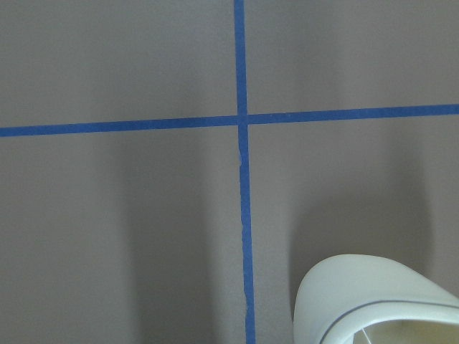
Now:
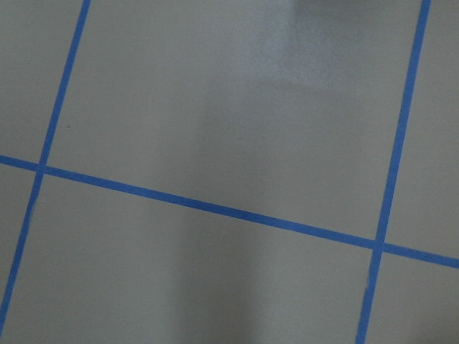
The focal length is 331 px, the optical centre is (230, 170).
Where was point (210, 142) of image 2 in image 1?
[44, 60]
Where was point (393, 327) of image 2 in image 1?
[275, 197]
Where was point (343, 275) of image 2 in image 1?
[214, 159]
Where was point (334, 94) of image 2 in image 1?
out of view
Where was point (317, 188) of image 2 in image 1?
[166, 77]
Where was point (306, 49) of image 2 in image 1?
out of view
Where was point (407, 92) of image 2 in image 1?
out of view
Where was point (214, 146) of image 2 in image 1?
[49, 63]
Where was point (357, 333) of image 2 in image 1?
[242, 212]
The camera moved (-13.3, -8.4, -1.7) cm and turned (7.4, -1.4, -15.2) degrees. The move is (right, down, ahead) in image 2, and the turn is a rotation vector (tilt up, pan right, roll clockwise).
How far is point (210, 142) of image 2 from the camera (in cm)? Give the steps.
In image 1: (44, 60)
Lens distortion: small
With the camera's turn undone = (44, 60) rotated by (-7.4, 1.4, 15.2) degrees = (90, 65)
Disparity in x = 90 - 210 = -120 px
Pixels from centre = 90 - 230 = -140 px
Depth = (focal length * move right - pixels from centre * move ahead) / disparity = (331 * (-13.3) - (-140) * (-1.7)) / (-120) = (-4402.3 - 238) / (-120) = -4640.3 / (-120) = 38.7 cm
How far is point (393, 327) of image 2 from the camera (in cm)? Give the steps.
In image 1: (275, 197)
Lens distortion: small
With the camera's turn undone = (275, 197) rotated by (-7.4, 1.4, 15.2) degrees = (270, 253)
Disparity in x = 270 - 393 = -123 px
Pixels from centre = 270 - 230 = 40 px
Depth = (focal length * move right - pixels from centre * move ahead) / disparity = (331 * (-13.3) - 40 * (-1.7)) / (-123) = (-4402.3 - (-68)) / (-123) = -4334.3 / (-123) = 35.2 cm
